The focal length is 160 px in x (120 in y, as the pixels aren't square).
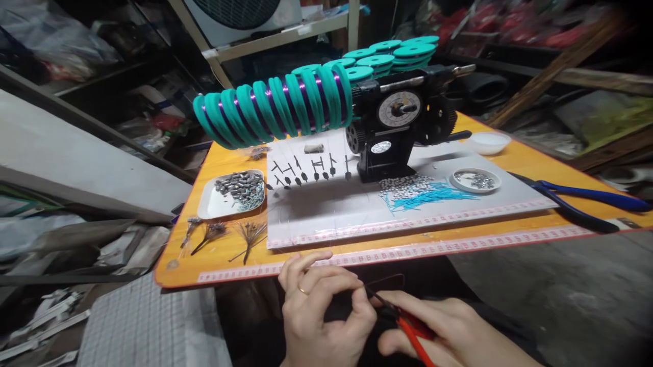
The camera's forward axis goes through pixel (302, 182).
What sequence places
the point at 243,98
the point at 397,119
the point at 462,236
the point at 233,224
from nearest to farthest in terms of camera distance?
the point at 243,98, the point at 397,119, the point at 462,236, the point at 233,224

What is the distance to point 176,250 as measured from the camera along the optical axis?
283 mm

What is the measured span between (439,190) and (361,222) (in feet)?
0.452

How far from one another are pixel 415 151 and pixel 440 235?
7.80 inches

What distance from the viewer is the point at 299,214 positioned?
26.4 centimetres

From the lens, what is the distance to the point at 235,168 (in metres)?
0.416

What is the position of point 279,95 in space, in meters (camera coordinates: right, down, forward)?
(-0.022, -0.109, 0.154)

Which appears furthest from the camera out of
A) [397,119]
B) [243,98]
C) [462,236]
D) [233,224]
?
[233,224]

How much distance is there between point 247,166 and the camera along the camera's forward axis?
1.360 feet

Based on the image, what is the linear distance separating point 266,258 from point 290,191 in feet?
0.473

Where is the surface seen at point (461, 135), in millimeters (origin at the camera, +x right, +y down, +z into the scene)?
(248, -97, 254)

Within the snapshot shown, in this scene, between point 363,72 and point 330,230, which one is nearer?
point 330,230

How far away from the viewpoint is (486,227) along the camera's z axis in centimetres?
21.7

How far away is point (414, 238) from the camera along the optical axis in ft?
0.732

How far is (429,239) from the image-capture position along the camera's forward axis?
0.716ft

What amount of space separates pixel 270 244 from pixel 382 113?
272mm

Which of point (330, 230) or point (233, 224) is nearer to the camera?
point (330, 230)

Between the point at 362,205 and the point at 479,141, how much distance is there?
28.0 cm

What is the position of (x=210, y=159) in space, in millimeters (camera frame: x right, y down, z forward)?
(-266, -85, 467)

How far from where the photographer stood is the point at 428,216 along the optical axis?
0.736ft

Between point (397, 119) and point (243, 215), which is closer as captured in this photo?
point (397, 119)

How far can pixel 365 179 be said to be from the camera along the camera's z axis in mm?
283

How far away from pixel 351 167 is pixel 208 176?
34.9 cm
